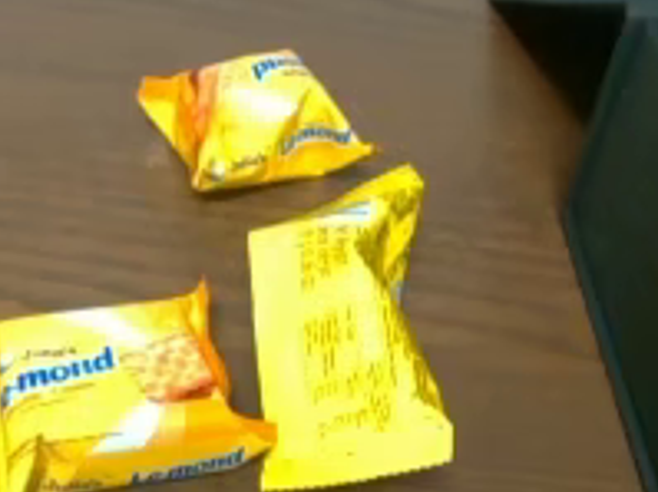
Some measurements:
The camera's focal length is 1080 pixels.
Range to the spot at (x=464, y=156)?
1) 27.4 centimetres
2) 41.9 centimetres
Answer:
2)
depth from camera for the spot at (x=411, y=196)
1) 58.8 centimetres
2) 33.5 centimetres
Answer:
2)
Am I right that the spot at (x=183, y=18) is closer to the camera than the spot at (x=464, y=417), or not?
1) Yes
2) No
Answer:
2)
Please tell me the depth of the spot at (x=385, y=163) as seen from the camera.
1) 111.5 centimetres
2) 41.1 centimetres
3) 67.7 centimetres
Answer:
2)
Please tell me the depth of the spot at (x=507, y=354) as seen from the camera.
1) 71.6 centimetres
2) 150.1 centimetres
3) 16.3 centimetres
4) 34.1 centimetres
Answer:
4)
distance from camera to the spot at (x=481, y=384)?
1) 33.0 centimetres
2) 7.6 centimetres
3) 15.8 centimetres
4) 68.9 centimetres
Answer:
1)
